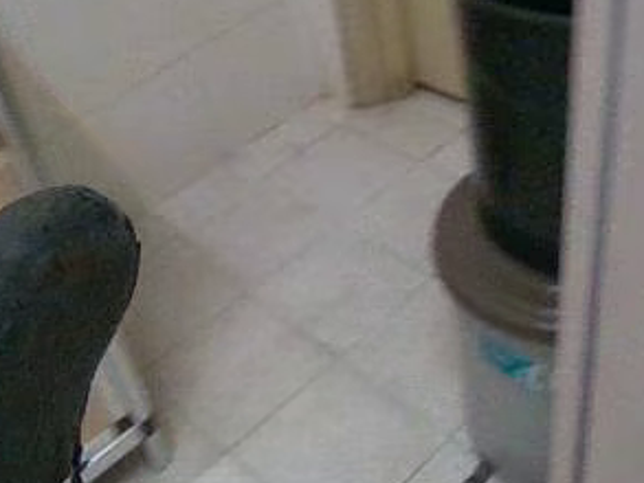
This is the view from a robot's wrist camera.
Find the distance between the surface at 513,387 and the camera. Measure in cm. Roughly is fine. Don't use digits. Eighty-three centimetres.
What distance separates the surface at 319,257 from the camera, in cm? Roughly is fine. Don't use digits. One hundred twenty-three centimetres.
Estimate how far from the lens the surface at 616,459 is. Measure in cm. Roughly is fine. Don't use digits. Fifty-nine centimetres.
